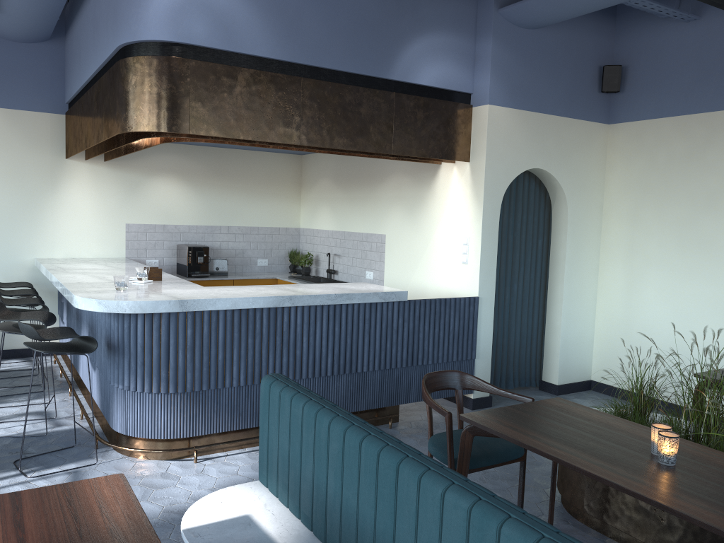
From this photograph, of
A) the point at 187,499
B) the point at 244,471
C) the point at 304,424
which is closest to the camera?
the point at 304,424

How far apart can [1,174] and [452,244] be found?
189 inches

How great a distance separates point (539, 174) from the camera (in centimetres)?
598

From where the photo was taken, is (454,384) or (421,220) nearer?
(454,384)

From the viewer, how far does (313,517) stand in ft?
7.93

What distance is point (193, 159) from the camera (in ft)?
25.2

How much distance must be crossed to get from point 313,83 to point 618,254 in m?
3.44

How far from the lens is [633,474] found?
7.73ft

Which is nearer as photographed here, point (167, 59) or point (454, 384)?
point (454, 384)

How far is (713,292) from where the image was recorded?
17.6ft

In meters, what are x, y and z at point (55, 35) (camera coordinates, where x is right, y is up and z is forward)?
(-3.32, 2.55, 6.79)

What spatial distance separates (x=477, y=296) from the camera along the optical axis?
5516 millimetres

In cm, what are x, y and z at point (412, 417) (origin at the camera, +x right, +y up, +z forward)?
(43, -124, 532)

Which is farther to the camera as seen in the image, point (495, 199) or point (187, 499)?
point (495, 199)

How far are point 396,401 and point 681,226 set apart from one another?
2987mm

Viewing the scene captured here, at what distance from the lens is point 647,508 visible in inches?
125

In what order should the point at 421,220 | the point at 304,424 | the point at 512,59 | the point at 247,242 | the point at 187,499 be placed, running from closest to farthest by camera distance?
the point at 304,424 < the point at 187,499 < the point at 512,59 < the point at 421,220 < the point at 247,242

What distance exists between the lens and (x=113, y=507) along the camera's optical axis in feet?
6.41

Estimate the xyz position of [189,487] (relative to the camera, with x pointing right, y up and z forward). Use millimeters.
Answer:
(-1050, -1318, 3825)

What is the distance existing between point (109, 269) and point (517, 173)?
3.87 m

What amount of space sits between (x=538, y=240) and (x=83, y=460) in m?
4.48

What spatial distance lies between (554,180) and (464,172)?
947mm

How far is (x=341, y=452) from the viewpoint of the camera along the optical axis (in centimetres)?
223
